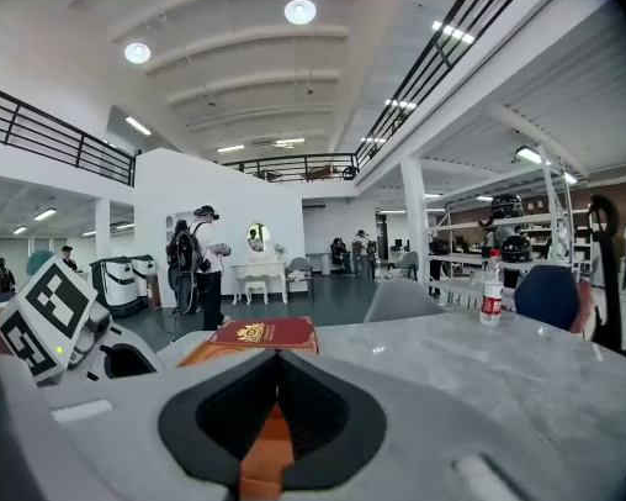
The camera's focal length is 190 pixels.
The Euclidean distance from the spot at pixel <240, 281> to the red lid at <260, 333> measures 305 cm.
Measured from the camera, the red lid at <260, 333> is 46 cm away.
Of the pair the spot at pixel <282, 130> and the spot at pixel <414, 138>, the one farther out is the spot at pixel <282, 130>.
The picture puts the spot at pixel <418, 194> at a depth of 285 cm.
Of the spot at pixel <324, 211> and the spot at pixel <334, 293>, nearest the camera position is the spot at pixel <334, 293>.
The spot at pixel <237, 188> lies at roughly 338 cm from the camera.
The spot at pixel <237, 188> and the spot at pixel <334, 293> are 287 cm apart.
The real-world distance between the spot at pixel <418, 194> and the spot at pixel <414, 138> is approximately 86 cm.
